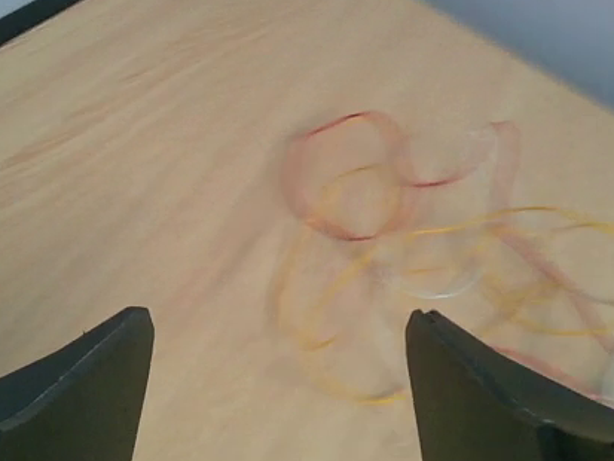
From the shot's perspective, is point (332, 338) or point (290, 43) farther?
point (290, 43)

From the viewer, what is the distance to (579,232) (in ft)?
1.428

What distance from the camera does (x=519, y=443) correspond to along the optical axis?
7.7 centimetres

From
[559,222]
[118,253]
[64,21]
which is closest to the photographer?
[118,253]

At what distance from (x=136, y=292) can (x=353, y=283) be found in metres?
0.124

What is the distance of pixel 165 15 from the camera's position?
43.5cm

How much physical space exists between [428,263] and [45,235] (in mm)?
225

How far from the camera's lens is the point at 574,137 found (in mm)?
508

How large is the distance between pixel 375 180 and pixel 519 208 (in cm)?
11.3

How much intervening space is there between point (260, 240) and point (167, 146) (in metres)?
0.085

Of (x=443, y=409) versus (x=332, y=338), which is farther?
(x=332, y=338)

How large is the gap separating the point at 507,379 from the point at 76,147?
0.303m

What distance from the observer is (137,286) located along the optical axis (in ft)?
0.974

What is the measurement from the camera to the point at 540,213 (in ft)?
1.425

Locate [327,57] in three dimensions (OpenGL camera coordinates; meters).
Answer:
(0.016, 0.135, -0.467)

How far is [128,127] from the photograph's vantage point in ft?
1.178

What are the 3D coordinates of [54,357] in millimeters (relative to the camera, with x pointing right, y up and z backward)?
(-46, -23, -103)

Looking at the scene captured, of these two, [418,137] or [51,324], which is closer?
[51,324]

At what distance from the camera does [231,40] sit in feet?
1.445

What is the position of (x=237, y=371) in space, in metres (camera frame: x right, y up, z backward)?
(-0.035, -0.070, -0.287)

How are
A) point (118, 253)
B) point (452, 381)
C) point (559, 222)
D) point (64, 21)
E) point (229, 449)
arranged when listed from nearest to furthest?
point (452, 381) → point (229, 449) → point (118, 253) → point (64, 21) → point (559, 222)

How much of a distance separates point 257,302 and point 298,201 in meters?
0.080

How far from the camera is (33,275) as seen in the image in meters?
0.282
